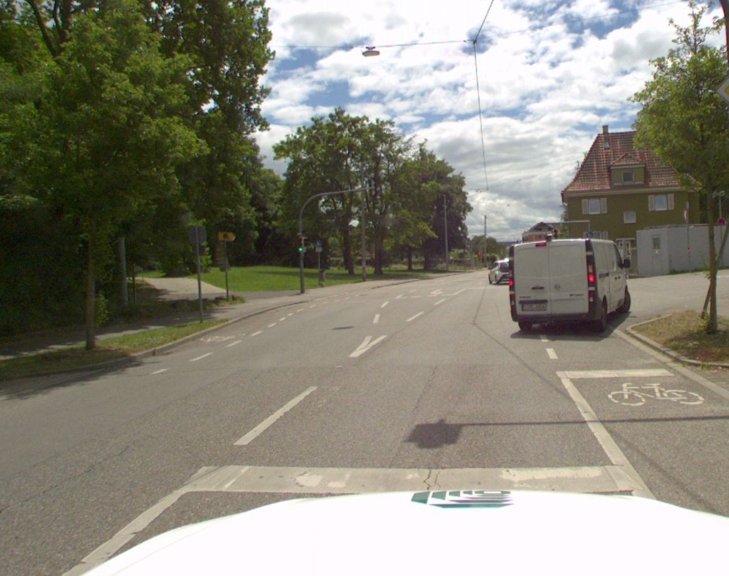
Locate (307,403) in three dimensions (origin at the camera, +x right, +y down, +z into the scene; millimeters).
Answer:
(-561, 1249, 6961)

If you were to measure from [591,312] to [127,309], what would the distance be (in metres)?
14.1

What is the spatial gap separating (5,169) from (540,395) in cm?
1152

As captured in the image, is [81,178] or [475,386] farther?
[81,178]

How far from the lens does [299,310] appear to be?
23.6 meters

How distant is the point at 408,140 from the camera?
66.6 meters

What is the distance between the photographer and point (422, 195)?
6314 cm

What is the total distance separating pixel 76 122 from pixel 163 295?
2782 centimetres

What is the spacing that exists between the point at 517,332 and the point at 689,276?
18596mm

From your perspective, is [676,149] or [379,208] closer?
[676,149]

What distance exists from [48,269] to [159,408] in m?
11.4

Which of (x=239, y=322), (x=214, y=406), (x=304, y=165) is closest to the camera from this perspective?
(x=214, y=406)

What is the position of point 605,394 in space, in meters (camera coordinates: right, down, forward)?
(2.71, 1.17, 6.51)

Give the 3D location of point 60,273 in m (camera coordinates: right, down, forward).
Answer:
(-7.84, -0.41, 17.54)

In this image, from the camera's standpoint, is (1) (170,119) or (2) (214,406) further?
(1) (170,119)

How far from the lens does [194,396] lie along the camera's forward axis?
7780mm

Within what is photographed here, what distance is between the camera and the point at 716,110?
9353 millimetres

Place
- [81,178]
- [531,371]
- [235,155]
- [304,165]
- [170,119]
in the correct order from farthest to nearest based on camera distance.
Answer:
[304,165]
[235,155]
[170,119]
[81,178]
[531,371]

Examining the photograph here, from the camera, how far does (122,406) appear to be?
7.61 metres

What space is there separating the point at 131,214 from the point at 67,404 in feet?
19.0

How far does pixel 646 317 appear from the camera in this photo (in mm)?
13382

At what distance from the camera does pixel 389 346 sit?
36.7 feet

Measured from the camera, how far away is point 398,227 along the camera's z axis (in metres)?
62.4
